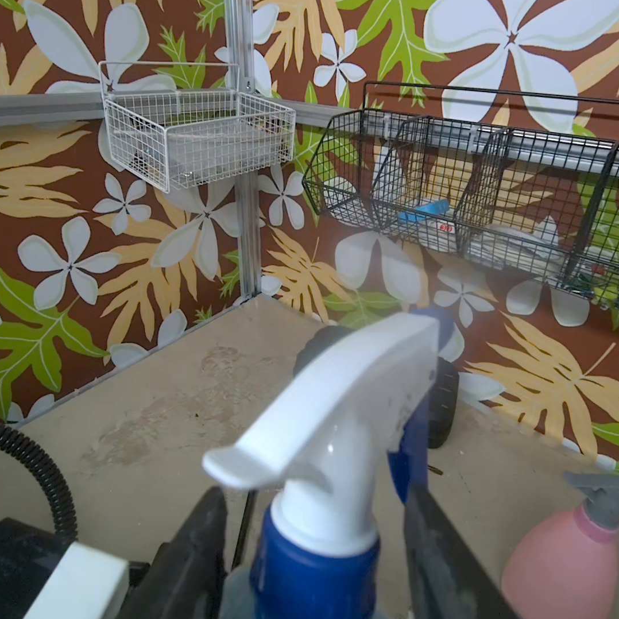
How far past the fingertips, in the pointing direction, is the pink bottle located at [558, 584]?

5.6 in

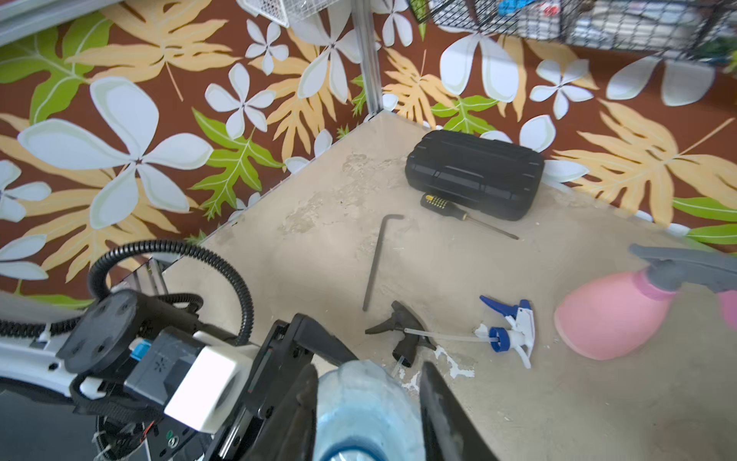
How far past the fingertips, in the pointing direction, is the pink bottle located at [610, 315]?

6.5 in

